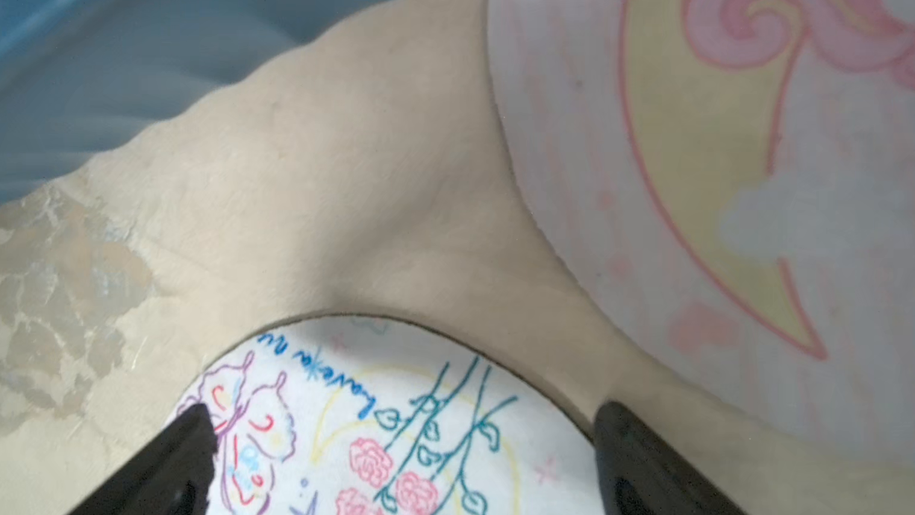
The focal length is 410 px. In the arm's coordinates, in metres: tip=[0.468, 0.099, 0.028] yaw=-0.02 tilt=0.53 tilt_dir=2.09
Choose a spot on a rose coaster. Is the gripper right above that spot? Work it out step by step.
Rose coaster: at (393, 454)
Going straight down, the gripper lands at: (421, 404)
Error right in the image: about -0.008 m
Error up in the image: about -0.015 m
Image right, in the arm's axes = (cos(yaw), sin(yaw)) = (cos(-0.02), sin(-0.02)) = (1.000, -0.020)
Image up, in the arm's axes = (-sin(yaw), cos(yaw)) = (0.020, 1.000)
Move = error right * image right + error up * image up = -0.008 * (1.000, -0.020) + (-0.015) * (0.020, 1.000) = (-0.008, -0.015) m
Goal = tip + move = (0.468, 0.099) + (-0.008, -0.015) = (0.460, 0.084) m
Length of the move = sqrt((-0.008)^2 + (-0.015)^2) = 0.017 m
Lined up (within 0.02 m)? 0.017 < 0.02, so yes
